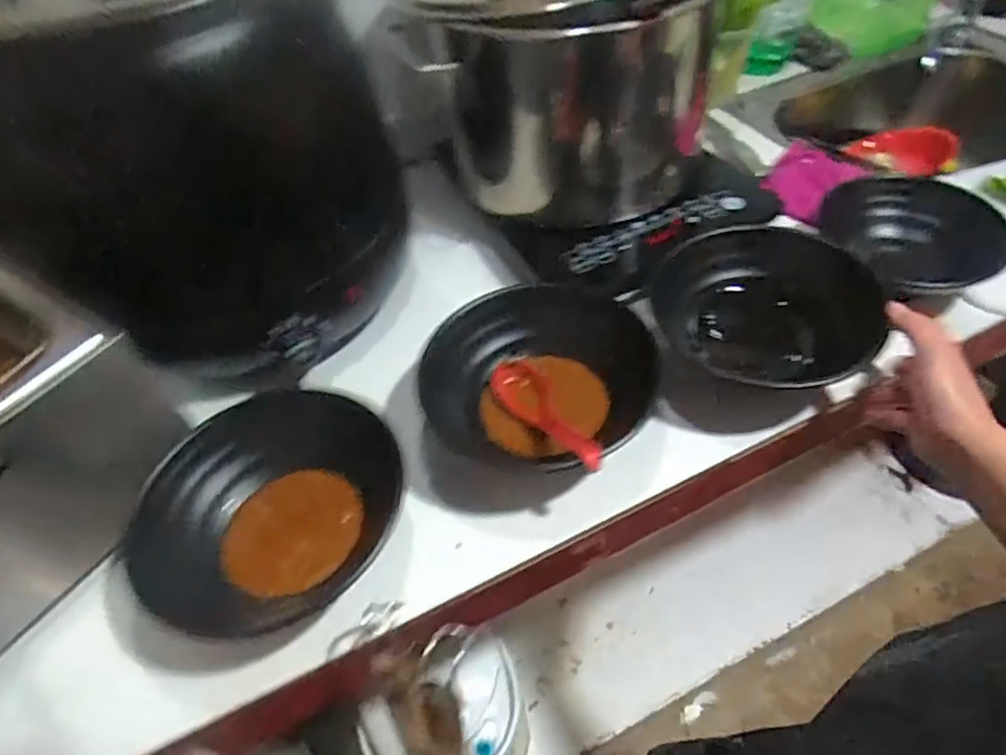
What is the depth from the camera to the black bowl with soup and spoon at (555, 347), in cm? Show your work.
Edges: (416, 373), (660, 373)
Real size across the view ≈ 21.7 cm
Size in the image = 660 - 416 = 244 px
Focal length ≈ 640 px
Depth = focal length · real size / size in the image = 640 · 21.7 / 244 = 56.9 cm
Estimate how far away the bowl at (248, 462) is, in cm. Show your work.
Edges: (130, 517), (396, 517)
Real size across the view ≈ 20.1 cm
Size in the image = 396 - 130 = 266 px
Depth = focal length · real size / size in the image = 640 · 20.1 / 266 = 48.4 cm
